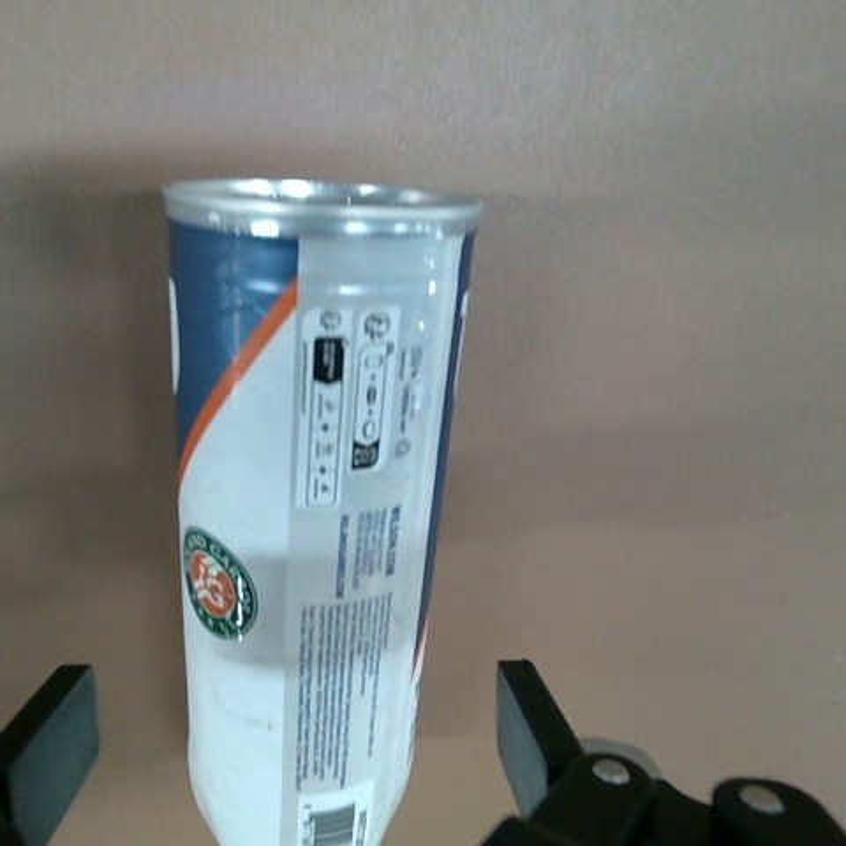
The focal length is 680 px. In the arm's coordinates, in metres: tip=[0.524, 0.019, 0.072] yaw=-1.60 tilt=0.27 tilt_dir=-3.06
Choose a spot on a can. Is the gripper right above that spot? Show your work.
Can: pixel (321, 291)
Where the gripper would land: (297, 658)
Error right in the image ≈ 0.008 m
Error up in the image ≈ 0.091 m
Image right, in the arm's axes = (cos(yaw), sin(yaw)) = (cos(-1.60), sin(-1.60)) = (-0.029, -1.000)
Image up, in the arm's axes = (-sin(yaw), cos(yaw)) = (1.000, -0.029)
Move = error right × image right + error up × image up = 0.008 × (-0.029, -1.000) + 0.091 × (1.000, -0.029) = (0.091, -0.011) m
Target = tip + move = (0.524, 0.019) + (0.091, -0.011) = (0.615, 0.008) m
Distance to move = √(0.091² + (-0.011)²) = 0.092 m
Lined up (within 0.02 m)? 0.092 ≥ 0.02, so no
